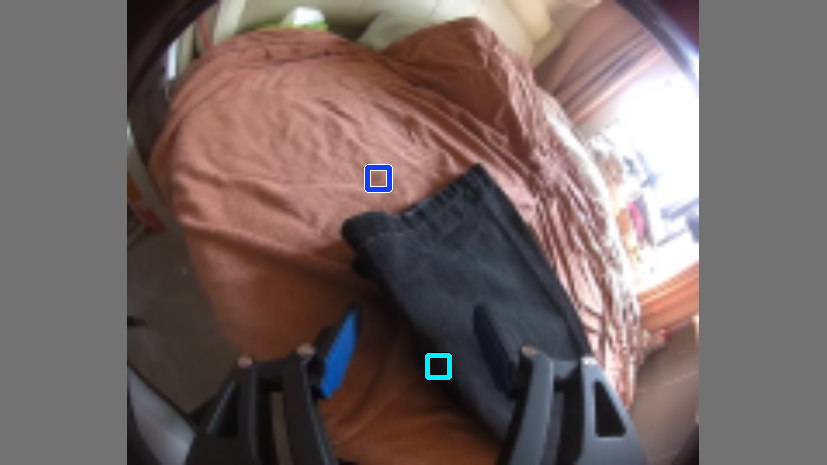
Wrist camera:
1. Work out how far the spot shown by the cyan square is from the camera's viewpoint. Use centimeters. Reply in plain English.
Roughly 12.5 cm.
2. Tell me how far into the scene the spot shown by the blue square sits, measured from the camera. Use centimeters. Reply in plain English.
Roughly 19.7 cm.
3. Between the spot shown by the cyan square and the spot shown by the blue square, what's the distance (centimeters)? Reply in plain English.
Best guess: 16.6 cm.
